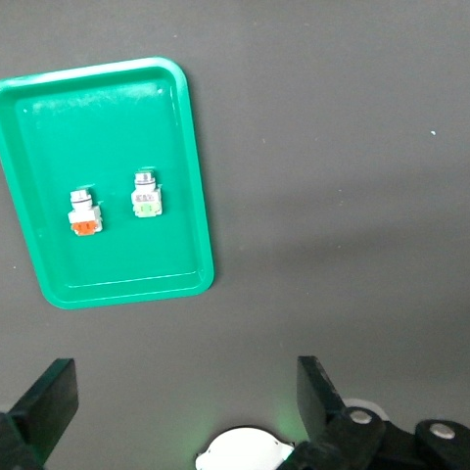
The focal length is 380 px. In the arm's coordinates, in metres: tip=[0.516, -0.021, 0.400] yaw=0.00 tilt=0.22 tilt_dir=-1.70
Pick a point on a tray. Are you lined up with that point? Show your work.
Tray: pixel (113, 137)
Spot straight below the gripper: (212, 198)
Offset right in the image ~ -0.136 m
Offset up in the image ~ 0.089 m
Image right, in the arm's axes = (cos(yaw), sin(yaw)) = (cos(0.00), sin(0.00)) = (1.000, 0.000)
Image up, in the arm's axes = (-sin(yaw), cos(yaw)) = (0.000, 1.000)
Move = offset right * image right + offset up * image up = -0.136 * (1.000, 0.000) + 0.089 * (0.000, 1.000) = (-0.136, 0.089) m
Goal = tip + move = (0.516, -0.021) + (-0.136, 0.089) = (0.380, 0.068) m
Distance to move = sqrt((-0.136)**2 + 0.089**2) = 0.163 m
Lined up (within 0.02 m)? 0.163 >= 0.02, so no
